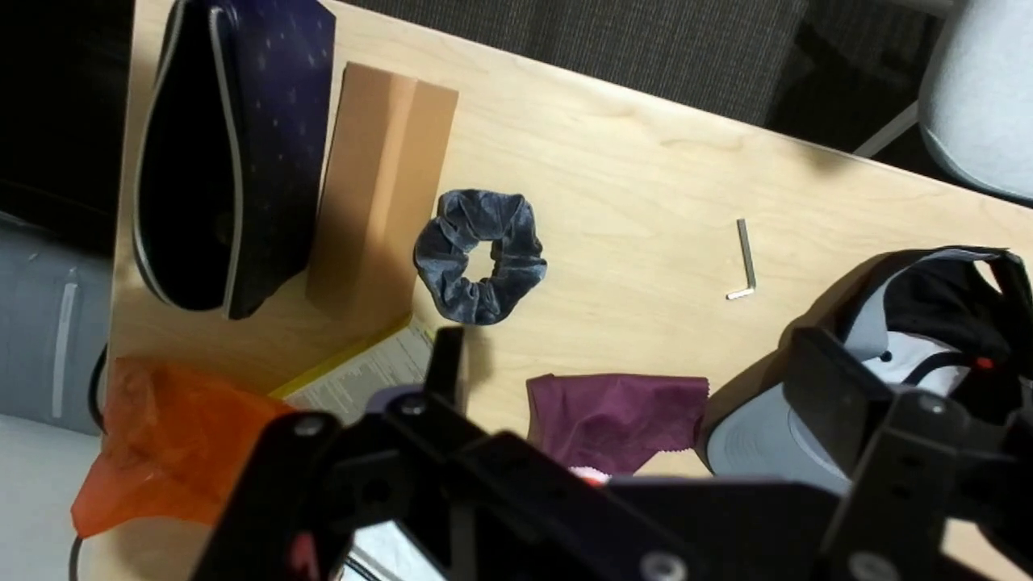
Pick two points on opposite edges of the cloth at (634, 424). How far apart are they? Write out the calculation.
Physical size ≈ 13.6 cm
Endpoints: (530, 424), (700, 424)
Apparent size = 700 − 530 = 170 px
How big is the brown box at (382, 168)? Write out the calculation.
Physical size ≈ 15.4 cm
Endpoints: (349, 327), (403, 76)
Apparent size = √((403 − 349)² + (327 − 76)²) = 257 px
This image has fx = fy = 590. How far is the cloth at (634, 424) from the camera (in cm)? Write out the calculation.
Depth = focal length × physical size / apparent size = 590 × 13.6 / 170 = 47.2 cm
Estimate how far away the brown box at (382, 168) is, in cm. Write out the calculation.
Depth = focal length × physical size / apparent size = 590 × 15.4 / 257 = 35.4 cm
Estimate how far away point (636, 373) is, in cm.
46.4
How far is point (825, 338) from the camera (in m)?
0.144
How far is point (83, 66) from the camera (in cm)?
85.0
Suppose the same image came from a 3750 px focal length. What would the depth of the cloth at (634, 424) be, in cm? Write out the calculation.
Depth = focal length × physical size / apparent size = 3750 × 13.6 / 170 = 300.0 cm
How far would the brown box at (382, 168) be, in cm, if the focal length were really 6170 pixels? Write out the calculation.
Depth = focal length × physical size / apparent size = 6170 × 15.4 / 257 = 369.7 cm
